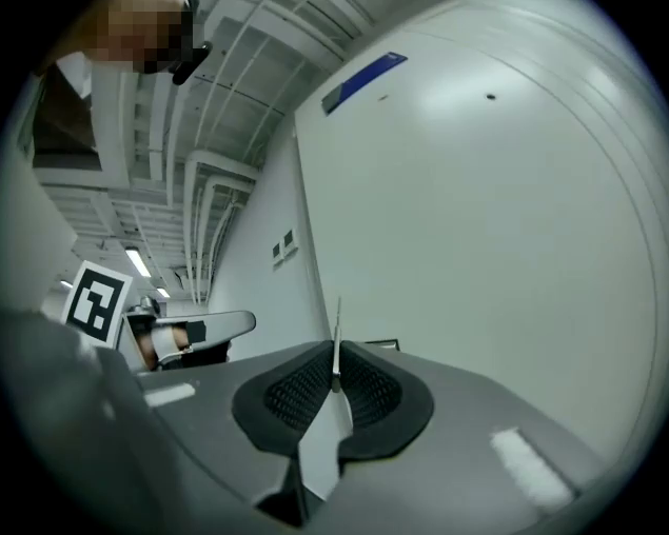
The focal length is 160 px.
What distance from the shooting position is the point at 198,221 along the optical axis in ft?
4.024

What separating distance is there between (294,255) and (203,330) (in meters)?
0.434

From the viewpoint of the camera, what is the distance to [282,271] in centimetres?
59.2

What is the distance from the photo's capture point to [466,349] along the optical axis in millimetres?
142

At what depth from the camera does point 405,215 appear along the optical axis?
8.14 inches

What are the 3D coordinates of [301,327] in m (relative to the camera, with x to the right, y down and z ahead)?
(-0.104, 0.190, 0.484)

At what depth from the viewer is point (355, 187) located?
0.874 feet

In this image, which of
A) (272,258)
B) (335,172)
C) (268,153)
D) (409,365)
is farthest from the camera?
(268,153)

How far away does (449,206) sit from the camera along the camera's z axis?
6.59 inches

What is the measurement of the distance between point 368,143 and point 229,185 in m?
1.166

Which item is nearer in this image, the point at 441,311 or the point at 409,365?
the point at 409,365

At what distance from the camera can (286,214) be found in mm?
610

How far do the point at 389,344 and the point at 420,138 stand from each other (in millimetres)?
320

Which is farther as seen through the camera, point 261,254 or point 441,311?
point 261,254

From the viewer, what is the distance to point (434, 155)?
0.177m

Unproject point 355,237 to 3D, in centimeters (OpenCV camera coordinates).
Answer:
(3.5, -5.0, 26.0)

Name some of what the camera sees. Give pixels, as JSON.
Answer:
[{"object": "key", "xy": [337, 337]}]

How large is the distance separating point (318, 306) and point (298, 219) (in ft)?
1.006
